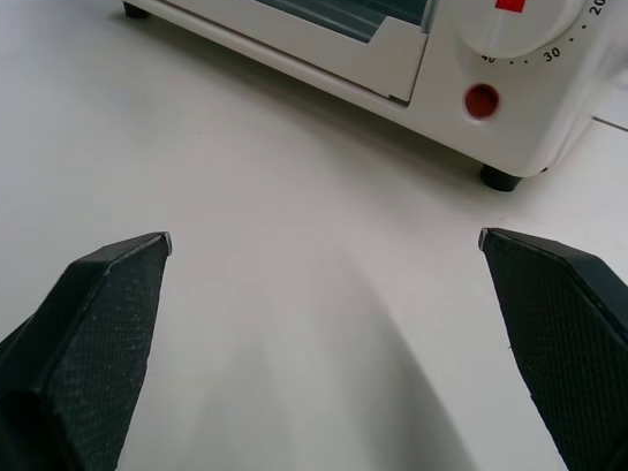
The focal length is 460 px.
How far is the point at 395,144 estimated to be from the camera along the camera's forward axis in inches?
9.23

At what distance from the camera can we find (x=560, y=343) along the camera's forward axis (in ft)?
0.24

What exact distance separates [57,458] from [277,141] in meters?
0.19

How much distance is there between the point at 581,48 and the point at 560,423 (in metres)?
0.14

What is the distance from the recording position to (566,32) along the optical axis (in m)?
0.15

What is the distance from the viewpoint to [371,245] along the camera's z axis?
175 millimetres

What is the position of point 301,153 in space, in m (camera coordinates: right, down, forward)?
(-0.006, -0.040, 0.222)

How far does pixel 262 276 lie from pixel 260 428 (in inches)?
2.10

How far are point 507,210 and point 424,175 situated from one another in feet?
0.13

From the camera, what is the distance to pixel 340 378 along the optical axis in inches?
5.01

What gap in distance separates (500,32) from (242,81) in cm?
16.4

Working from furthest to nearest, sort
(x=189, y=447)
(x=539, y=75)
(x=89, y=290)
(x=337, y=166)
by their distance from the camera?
(x=337, y=166) → (x=539, y=75) → (x=189, y=447) → (x=89, y=290)

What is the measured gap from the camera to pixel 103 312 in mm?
70

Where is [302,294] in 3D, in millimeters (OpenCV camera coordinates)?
(-4, 19, 151)

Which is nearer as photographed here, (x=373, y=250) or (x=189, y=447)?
(x=189, y=447)

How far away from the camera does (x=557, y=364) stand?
2.96 inches

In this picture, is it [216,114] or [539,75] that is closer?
[539,75]

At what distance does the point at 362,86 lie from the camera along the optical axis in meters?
0.21

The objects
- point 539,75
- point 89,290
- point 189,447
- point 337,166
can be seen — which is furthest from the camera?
point 337,166

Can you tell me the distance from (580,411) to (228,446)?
7.7 centimetres

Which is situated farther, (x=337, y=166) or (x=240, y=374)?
(x=337, y=166)

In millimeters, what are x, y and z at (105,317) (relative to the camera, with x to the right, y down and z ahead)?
(-33, 13, 71)

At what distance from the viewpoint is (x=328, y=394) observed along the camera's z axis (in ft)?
0.40
